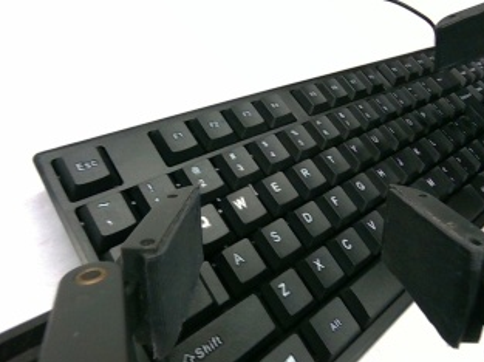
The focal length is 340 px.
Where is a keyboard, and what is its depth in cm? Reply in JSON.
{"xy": [294, 152], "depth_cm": 16.5}
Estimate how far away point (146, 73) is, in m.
0.187
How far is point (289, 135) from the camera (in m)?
0.167
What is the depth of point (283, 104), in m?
0.177
